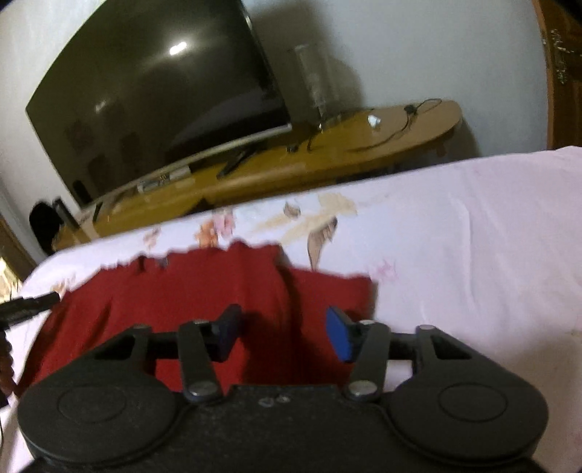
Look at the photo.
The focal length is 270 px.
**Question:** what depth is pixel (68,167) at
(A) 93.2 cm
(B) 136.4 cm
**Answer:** A

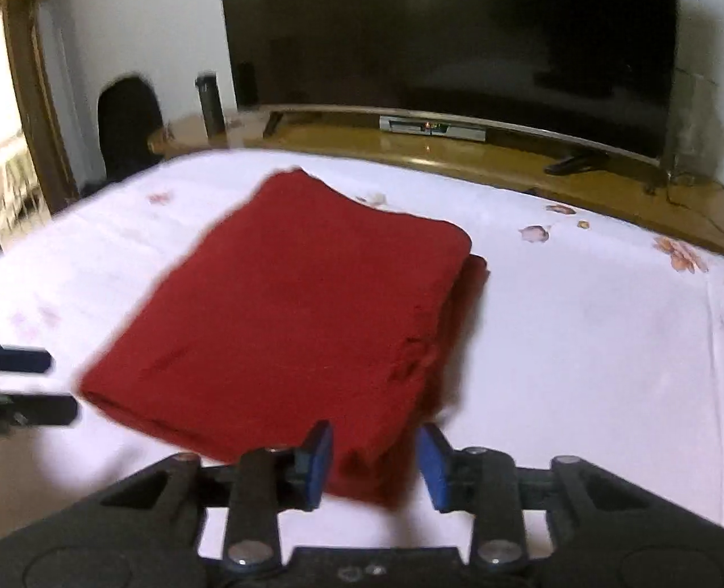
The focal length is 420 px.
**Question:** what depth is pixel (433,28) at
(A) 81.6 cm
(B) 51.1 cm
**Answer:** A

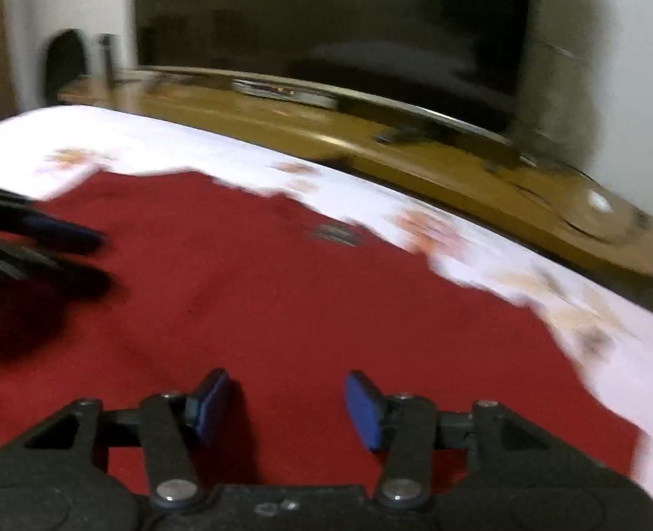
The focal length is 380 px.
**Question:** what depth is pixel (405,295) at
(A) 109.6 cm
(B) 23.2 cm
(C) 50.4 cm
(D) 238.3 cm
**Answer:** B

